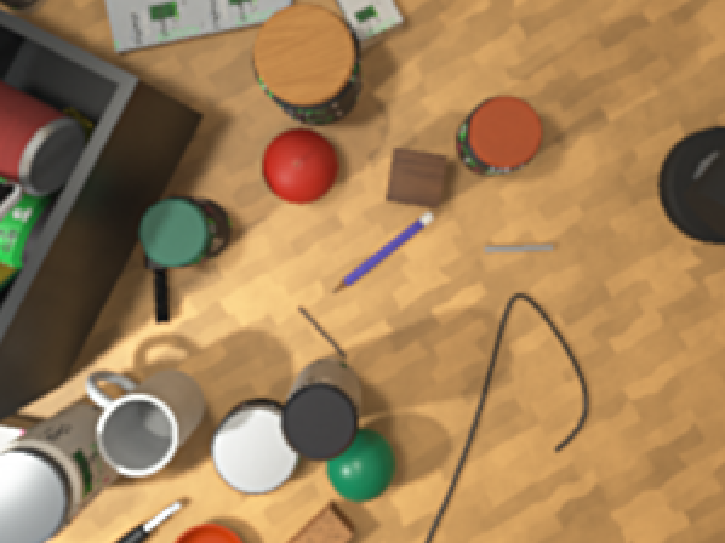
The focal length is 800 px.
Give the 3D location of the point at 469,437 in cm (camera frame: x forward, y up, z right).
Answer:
(80.8, -16.1, 10.6)

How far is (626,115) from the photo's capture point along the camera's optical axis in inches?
30.88

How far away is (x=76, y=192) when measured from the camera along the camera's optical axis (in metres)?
0.58

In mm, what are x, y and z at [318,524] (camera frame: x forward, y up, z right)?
(794, -237, -40)

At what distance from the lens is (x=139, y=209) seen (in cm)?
75.0

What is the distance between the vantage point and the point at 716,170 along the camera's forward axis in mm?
673

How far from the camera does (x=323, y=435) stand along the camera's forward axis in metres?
0.69

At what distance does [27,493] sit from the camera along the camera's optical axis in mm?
671

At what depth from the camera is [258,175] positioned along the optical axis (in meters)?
0.80

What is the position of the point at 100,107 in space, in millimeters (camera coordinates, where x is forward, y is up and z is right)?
(792, 163, -257)

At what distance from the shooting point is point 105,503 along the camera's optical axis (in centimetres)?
82.5

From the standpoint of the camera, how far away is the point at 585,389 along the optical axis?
2.630 feet
